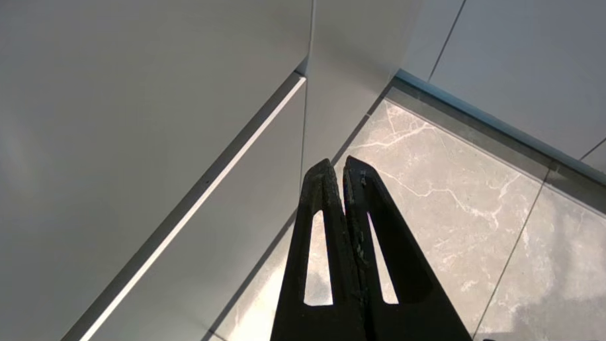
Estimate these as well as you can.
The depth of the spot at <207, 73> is 28.9 cm.
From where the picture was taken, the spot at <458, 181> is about 89.7 cm away.
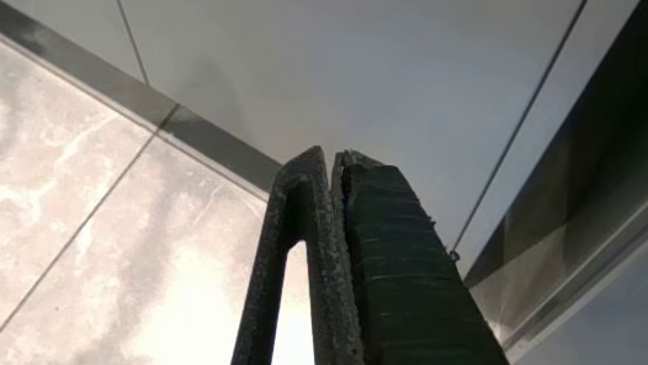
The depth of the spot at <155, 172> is 83.7 cm.
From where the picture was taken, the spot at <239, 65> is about 61.2 cm away.
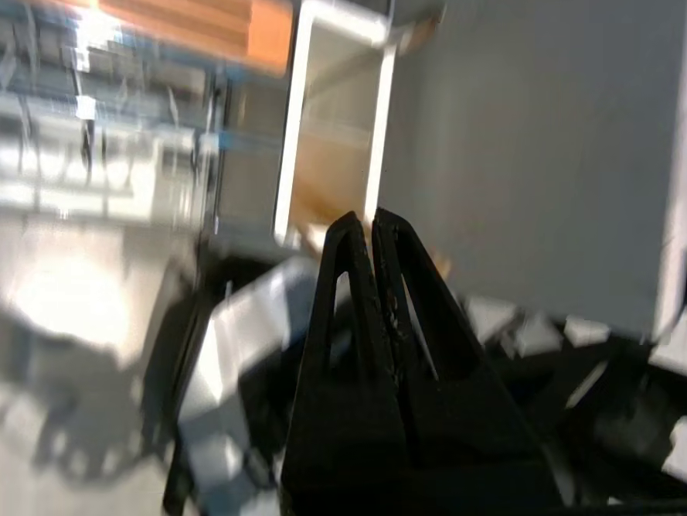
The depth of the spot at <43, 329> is 80.1 cm.
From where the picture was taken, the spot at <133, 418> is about 84.6 cm away.
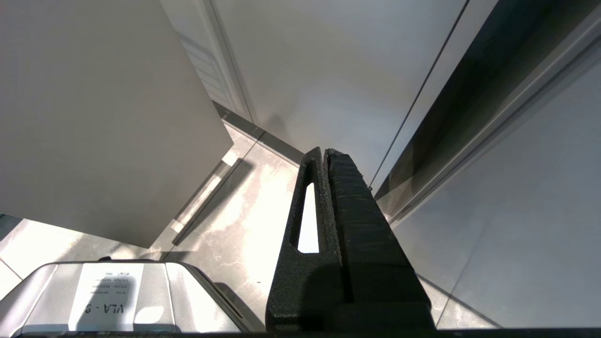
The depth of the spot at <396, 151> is 49.5 cm.
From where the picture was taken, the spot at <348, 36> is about 34.4 cm away.
